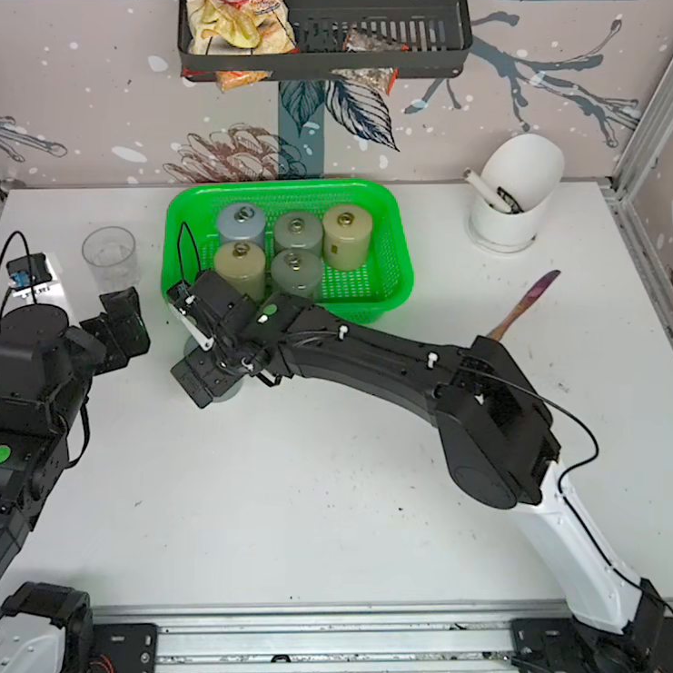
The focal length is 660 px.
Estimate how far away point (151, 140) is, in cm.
121.8
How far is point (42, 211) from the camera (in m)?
1.228
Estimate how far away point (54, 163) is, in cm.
123.2
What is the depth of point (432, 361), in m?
0.581
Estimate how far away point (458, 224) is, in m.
1.173
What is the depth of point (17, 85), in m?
1.115
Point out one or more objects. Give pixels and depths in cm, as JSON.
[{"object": "white utensil handle", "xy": [493, 198], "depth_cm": 106.1}, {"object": "aluminium base rail", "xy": [331, 657], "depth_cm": 75.7}]
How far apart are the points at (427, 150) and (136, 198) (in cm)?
55.7
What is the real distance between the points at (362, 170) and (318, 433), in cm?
52.9
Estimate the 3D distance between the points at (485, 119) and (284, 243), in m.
0.454
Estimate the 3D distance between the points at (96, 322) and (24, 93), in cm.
61.7
